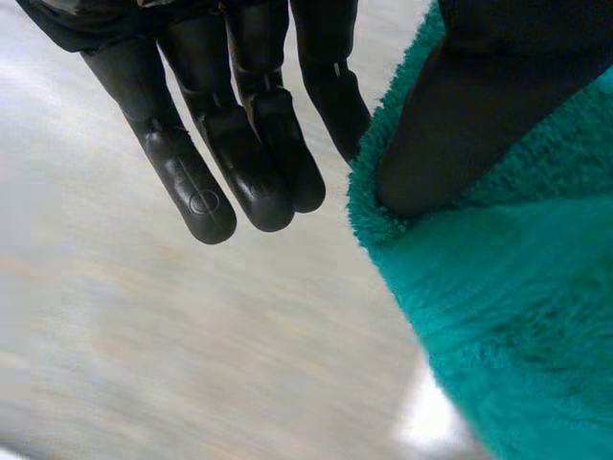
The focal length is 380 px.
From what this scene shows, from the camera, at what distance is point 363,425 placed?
1.733 feet

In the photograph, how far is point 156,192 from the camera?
545 mm

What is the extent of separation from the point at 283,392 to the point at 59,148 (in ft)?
1.571

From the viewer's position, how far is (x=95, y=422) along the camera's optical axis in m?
0.517

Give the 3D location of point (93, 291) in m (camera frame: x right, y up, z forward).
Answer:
(-0.304, -0.083, 0.530)

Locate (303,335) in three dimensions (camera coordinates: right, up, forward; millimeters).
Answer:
(-6, -146, 535)

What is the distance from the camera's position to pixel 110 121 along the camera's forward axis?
55.1 cm

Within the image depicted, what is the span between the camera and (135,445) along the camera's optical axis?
516mm

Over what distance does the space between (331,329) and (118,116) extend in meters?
0.441

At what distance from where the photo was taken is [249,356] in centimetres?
53.0

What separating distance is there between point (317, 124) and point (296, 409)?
0.414 meters

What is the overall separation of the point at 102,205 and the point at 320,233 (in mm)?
318

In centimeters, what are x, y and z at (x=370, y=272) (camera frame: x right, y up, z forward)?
(9.1, -5.7, 54.6)

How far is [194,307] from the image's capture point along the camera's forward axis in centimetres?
53.3

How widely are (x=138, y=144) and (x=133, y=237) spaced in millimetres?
137

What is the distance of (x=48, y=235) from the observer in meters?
0.534

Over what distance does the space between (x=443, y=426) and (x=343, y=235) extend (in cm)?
30.2

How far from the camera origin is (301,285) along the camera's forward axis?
541 millimetres
